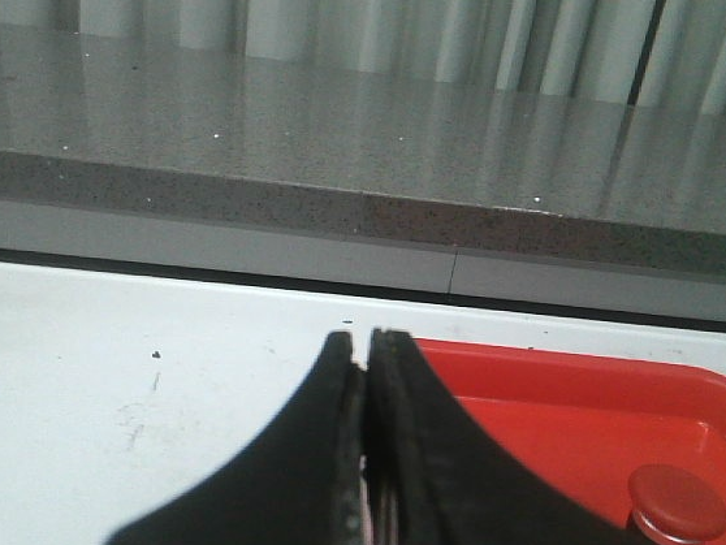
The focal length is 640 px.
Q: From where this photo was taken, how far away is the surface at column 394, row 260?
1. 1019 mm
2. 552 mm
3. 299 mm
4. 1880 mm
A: 2.
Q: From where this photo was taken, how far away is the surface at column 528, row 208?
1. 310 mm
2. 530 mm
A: 2.
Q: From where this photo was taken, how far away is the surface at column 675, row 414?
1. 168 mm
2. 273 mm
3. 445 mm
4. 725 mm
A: 3.
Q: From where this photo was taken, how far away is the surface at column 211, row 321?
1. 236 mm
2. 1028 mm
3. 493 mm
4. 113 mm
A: 3.
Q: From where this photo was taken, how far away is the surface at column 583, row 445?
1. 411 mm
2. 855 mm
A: 1.
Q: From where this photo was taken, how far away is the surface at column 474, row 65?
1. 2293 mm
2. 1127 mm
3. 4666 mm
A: 2.
